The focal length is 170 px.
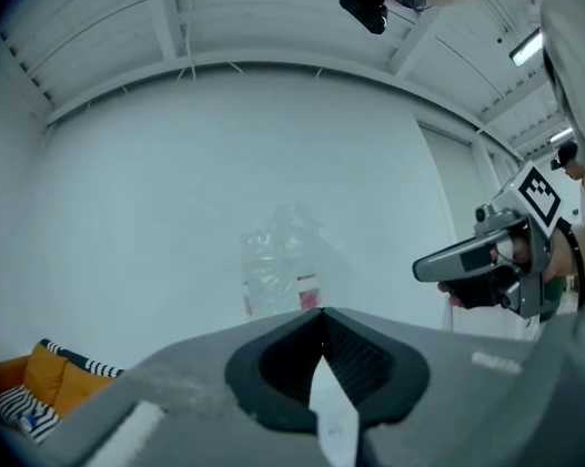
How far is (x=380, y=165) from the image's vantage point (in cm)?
87.0

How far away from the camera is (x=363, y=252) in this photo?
779 mm

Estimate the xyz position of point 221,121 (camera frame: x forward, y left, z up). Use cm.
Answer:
(85.8, 44.3, 65.9)

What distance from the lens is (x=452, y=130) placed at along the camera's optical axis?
3.626ft

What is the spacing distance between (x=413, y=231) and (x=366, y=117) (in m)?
0.83

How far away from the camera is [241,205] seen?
0.79 meters

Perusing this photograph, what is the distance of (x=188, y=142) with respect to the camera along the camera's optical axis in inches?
32.76

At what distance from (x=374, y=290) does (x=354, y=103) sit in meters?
1.23

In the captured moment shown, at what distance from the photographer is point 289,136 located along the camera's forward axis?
860 millimetres

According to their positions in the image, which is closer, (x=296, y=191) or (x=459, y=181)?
(x=296, y=191)

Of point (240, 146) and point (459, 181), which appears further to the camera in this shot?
point (459, 181)

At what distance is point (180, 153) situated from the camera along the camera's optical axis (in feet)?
2.69

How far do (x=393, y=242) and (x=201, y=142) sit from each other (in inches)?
47.49

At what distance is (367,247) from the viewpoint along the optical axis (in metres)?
0.78

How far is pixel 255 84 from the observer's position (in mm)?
913

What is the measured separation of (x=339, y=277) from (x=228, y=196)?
0.66 m

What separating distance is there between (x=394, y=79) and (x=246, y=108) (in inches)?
45.79

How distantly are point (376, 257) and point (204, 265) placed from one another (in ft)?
2.73

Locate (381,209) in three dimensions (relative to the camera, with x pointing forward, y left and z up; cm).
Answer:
(82.3, -48.0, 13.0)

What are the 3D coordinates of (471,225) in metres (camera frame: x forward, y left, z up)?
(1.057, -1.654, 0.042)

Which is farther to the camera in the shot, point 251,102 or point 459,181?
point 459,181
